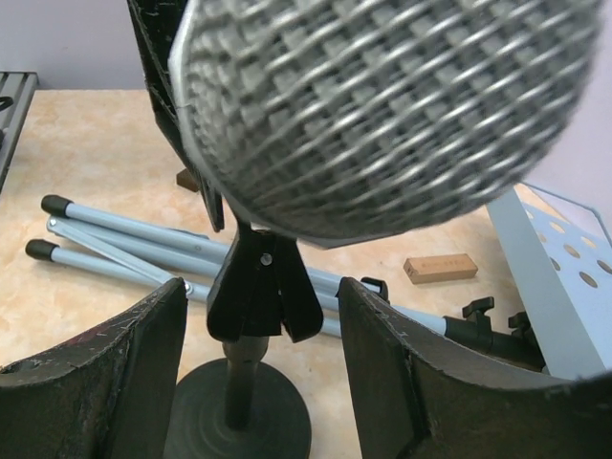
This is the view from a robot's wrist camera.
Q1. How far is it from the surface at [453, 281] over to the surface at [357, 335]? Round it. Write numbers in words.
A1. fourteen inches

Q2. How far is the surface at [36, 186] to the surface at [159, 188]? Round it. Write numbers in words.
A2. five inches

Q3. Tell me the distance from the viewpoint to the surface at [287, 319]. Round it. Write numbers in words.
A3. six inches

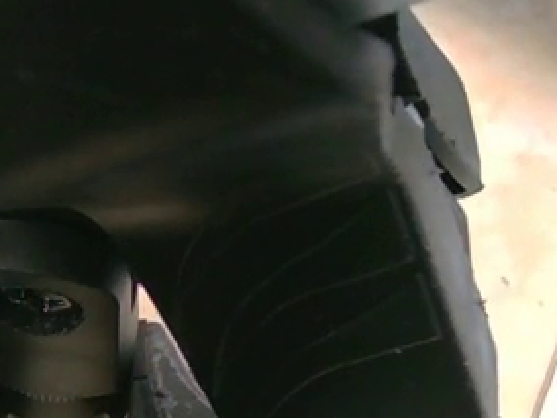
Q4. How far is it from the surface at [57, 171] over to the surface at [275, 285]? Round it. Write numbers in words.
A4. one inch

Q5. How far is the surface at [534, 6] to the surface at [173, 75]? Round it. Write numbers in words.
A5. thirteen inches

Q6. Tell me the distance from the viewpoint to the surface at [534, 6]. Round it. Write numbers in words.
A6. fourteen inches

